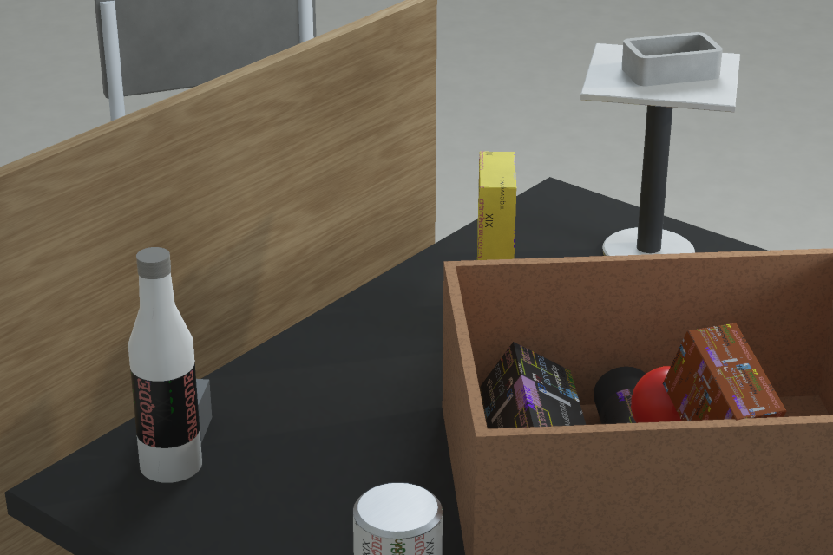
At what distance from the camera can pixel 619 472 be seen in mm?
1375

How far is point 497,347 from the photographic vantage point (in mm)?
1649

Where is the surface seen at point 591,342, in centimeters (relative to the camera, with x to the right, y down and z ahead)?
(17.5, 6.6, 165.4)

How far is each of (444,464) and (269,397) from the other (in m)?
0.21

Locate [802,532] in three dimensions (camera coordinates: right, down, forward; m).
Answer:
(0.332, 0.219, 1.420)

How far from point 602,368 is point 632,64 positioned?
377 mm

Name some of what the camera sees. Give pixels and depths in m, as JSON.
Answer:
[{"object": "bottle", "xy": [163, 376], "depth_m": 1.519}]

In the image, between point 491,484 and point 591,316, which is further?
point 591,316

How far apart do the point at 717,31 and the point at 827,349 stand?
368.9 cm

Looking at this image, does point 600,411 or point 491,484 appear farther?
point 600,411

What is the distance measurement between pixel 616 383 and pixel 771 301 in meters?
0.18

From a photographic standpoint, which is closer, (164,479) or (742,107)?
(164,479)

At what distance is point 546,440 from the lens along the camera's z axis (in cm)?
135.4

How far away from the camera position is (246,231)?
2.04 meters

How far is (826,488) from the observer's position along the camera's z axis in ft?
4.59

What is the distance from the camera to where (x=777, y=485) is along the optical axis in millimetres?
1394

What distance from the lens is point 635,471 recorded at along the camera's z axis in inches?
54.17

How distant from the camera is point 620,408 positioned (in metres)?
1.58
